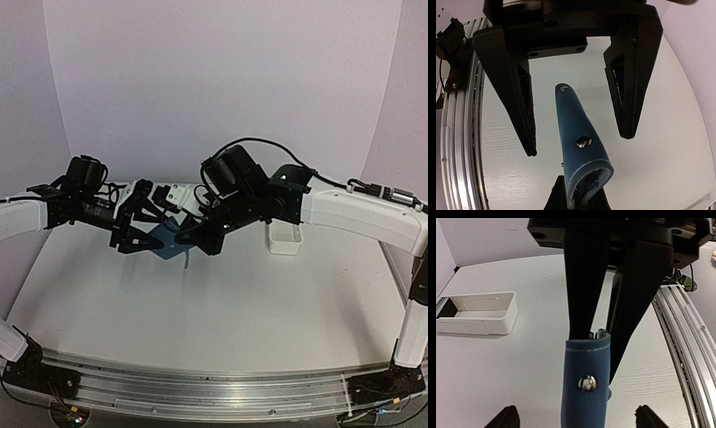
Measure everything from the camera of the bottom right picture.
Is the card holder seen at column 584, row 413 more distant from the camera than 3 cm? Yep
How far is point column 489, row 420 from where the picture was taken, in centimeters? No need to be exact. About 31 cm.
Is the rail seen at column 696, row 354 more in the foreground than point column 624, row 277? Nope
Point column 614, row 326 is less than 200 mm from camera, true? Yep
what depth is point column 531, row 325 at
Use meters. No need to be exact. Around 0.47 m.
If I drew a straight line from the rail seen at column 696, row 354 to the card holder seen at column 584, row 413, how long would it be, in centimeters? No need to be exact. Approximately 39 cm.
